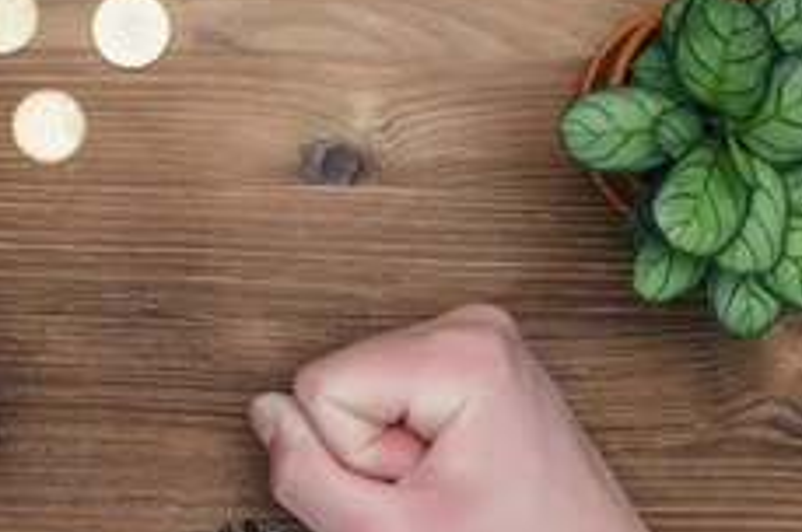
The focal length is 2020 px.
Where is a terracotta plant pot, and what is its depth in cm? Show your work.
Pixel: (614, 78)
Endpoints: (618, 211), (625, 22)
Apparent size = sqrt((625 - 618)^2 + (211 - 22)^2) = 189 px
Physical size ≈ 5.9 cm
Distance from the camera = focal length * physical size / apparent size = 2020 * 5.9 / 189 = 63.1 cm
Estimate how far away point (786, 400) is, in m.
0.671
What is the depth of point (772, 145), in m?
0.553
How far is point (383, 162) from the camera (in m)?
0.671
